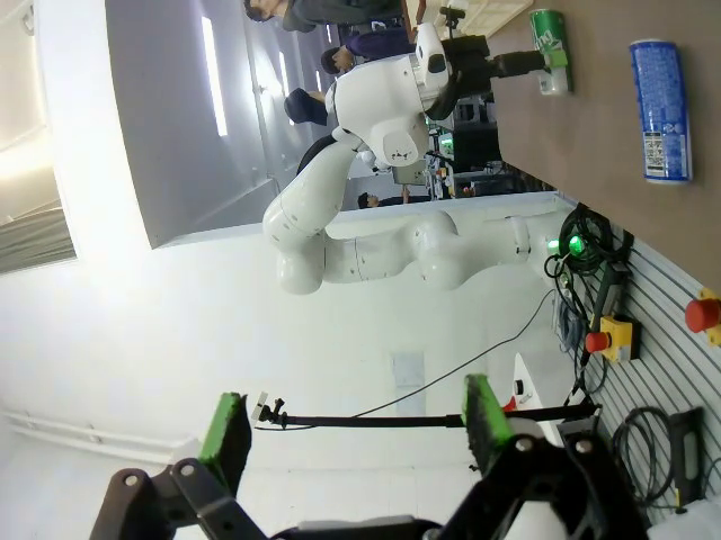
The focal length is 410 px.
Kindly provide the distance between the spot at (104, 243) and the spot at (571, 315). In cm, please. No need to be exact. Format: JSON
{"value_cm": 226}
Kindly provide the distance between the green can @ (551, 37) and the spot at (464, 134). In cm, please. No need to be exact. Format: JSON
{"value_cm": 264}
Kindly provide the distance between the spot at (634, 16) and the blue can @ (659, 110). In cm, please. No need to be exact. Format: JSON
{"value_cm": 14}
